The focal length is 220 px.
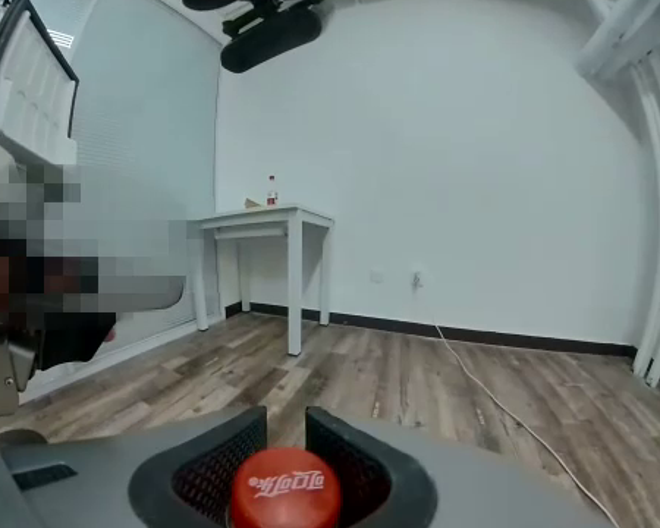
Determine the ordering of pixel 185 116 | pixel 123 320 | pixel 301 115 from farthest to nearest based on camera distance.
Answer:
pixel 301 115 → pixel 185 116 → pixel 123 320

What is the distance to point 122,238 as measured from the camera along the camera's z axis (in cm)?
83.9

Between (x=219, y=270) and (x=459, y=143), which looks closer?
(x=459, y=143)

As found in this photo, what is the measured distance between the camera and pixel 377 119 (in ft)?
4.395

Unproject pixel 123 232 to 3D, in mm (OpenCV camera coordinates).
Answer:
(-1032, -209, 845)

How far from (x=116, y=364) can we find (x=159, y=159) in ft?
3.849

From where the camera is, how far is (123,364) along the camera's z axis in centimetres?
70.9

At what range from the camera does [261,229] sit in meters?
1.083

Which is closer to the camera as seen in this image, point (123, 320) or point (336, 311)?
point (123, 320)

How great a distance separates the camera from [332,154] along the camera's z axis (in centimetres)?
144.4

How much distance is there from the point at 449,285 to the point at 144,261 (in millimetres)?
1760

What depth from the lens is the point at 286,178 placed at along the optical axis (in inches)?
61.01

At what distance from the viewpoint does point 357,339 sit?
1.264 meters

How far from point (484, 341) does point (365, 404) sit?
0.983 m

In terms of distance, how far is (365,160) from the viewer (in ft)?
4.552

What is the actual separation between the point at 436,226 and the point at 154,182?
5.366ft

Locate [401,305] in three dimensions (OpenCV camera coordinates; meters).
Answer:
(0.453, 0.253, 1.385)

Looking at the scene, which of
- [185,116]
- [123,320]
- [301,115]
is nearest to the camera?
[123,320]

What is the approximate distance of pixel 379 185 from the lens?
1.379 meters

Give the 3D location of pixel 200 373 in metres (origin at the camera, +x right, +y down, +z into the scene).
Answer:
(-0.553, 0.466, 0.770)

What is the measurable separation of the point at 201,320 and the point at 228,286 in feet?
1.267

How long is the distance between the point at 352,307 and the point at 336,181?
0.833m

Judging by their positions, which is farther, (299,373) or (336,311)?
(336,311)
